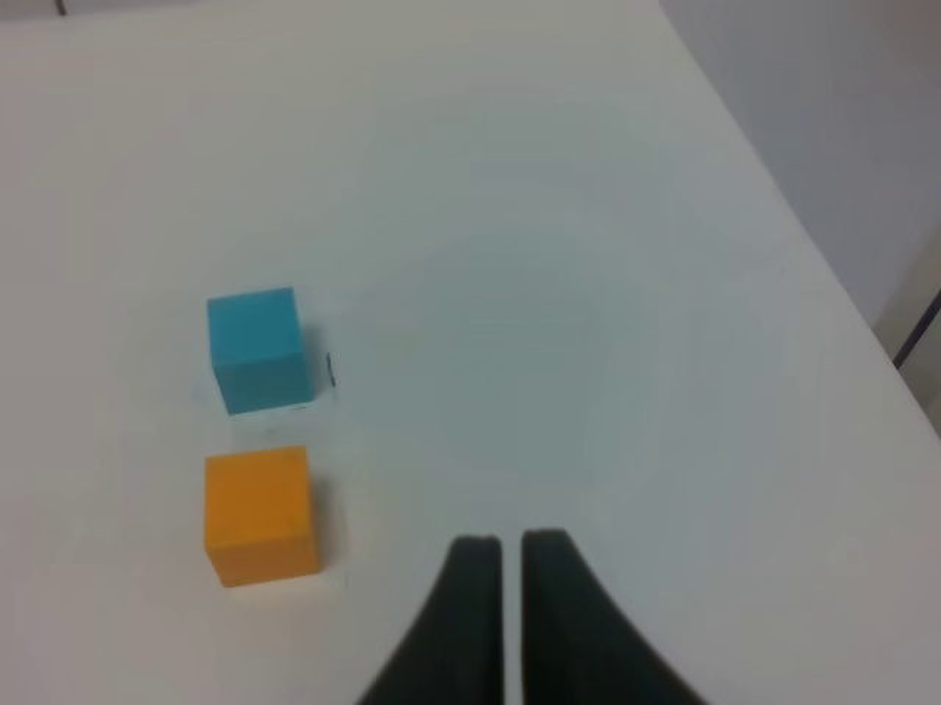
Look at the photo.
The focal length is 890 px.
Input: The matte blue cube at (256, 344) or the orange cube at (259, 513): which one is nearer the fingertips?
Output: My pick is the orange cube.
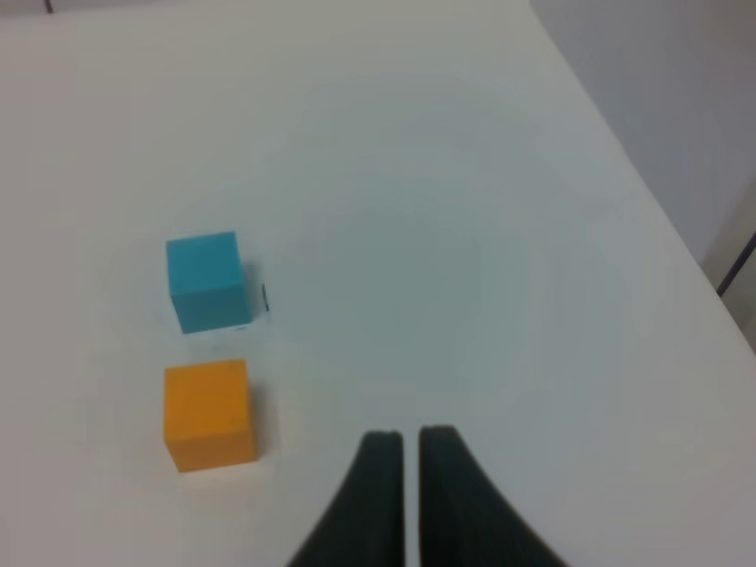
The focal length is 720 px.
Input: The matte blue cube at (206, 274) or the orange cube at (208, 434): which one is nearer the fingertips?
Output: My pick is the orange cube.
